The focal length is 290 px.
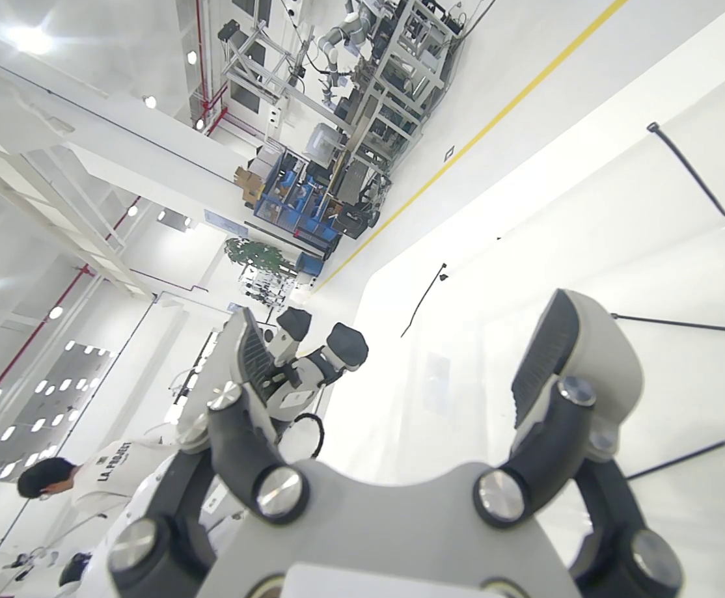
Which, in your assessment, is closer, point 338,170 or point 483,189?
point 483,189

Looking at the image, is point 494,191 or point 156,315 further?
point 156,315

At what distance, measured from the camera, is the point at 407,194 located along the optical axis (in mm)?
3104

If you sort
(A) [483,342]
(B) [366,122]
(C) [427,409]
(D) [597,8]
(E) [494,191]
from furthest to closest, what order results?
(B) [366,122] → (D) [597,8] → (E) [494,191] → (C) [427,409] → (A) [483,342]

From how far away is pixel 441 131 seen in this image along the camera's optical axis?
287.8 cm

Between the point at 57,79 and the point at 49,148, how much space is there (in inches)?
38.93

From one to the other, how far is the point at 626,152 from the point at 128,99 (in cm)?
671.3

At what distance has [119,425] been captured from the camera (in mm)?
6083

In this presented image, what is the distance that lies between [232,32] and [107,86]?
124.58 inches

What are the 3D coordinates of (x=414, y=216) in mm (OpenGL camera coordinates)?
(504, 779, -2660)

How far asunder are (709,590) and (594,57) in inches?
79.39

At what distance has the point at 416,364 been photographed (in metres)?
0.46

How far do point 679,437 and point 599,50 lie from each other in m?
1.97

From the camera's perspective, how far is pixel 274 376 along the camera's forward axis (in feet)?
0.99

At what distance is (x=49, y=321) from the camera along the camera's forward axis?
6.27 m

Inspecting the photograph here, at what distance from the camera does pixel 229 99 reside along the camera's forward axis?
6.90 m

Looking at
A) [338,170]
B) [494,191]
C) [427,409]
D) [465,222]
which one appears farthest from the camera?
[338,170]

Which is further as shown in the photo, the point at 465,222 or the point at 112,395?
the point at 112,395

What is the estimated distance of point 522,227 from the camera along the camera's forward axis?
357 millimetres

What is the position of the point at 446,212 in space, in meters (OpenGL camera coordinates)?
(0.648, 0.660, -2.122)

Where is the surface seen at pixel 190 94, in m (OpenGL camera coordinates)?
(-3.772, 4.580, -6.796)

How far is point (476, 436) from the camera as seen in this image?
0.30 m

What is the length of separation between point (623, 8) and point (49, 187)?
22.534ft
